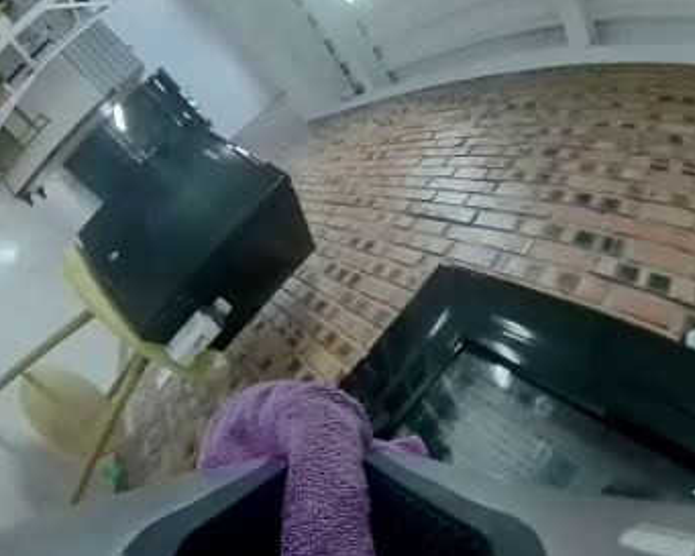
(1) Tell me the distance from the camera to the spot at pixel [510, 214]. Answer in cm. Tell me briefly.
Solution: Roughly 74 cm.
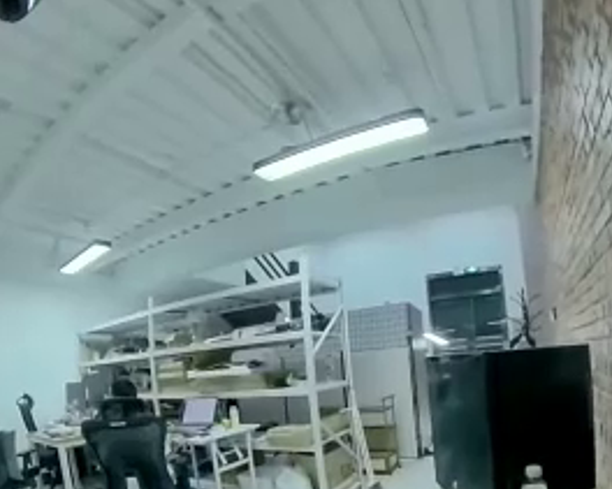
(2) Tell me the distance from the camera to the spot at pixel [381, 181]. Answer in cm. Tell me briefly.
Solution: Roughly 323 cm.
